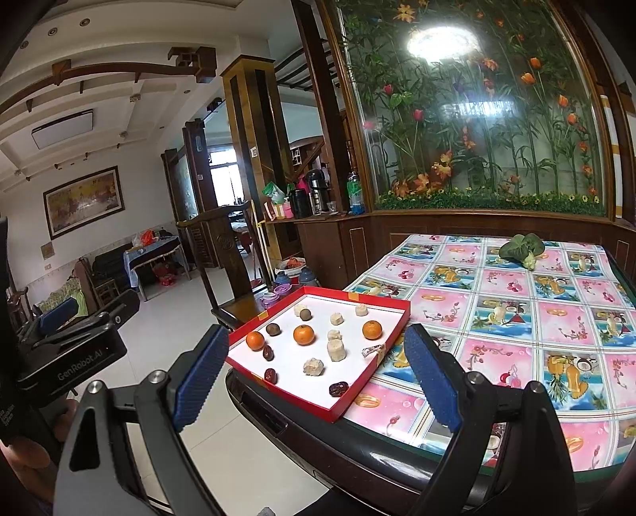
1. depth of the worktop located at <517, 318>
Options: 0.16 metres | 0.08 metres | 0.04 metres | 0.33 metres
0.33 metres
2. depth of point <333, 421>
Options: 0.39 metres | 0.10 metres | 0.16 metres | 0.25 metres
0.25 metres
3. depth of point <218, 420>
Options: 3.79 metres | 1.59 metres | 2.46 metres | 1.03 metres
1.03 metres
4. depth of point <273, 137>
Options: 4.64 metres | 2.25 metres
2.25 metres
5. depth of point <190, 166>
Options: 5.01 metres | 7.39 metres | 3.40 metres | 2.31 metres
3.40 metres
6. depth of point <441, 80>
Options: 0.71 metres | 0.47 metres | 1.65 metres | 1.09 metres
1.09 metres
7. Find the distance between point <167, 299> and the camera.
Options: 8.74 metres | 2.95 metres | 5.08 metres | 15.04 metres
2.95 metres
8. How far does the camera sit from point <186, 182>?
Options: 4.13 metres | 1.97 metres | 2.85 metres | 5.98 metres
4.13 metres
